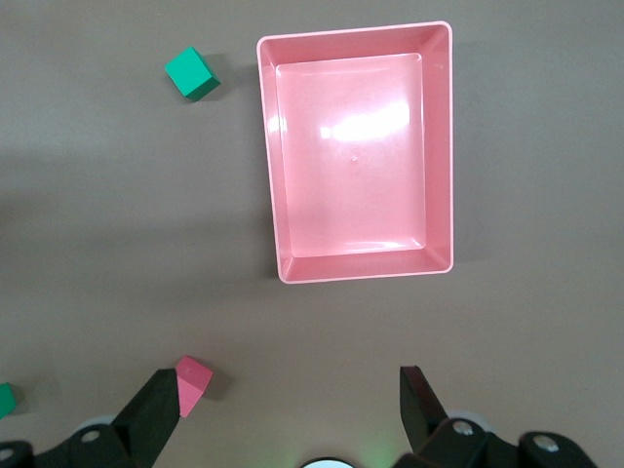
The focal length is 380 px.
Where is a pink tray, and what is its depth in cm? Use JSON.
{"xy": [358, 99], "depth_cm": 56.1}
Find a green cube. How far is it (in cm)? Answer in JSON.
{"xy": [189, 70], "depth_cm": 51.5}
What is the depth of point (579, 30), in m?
0.533
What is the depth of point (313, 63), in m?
0.552
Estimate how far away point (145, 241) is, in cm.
61.7
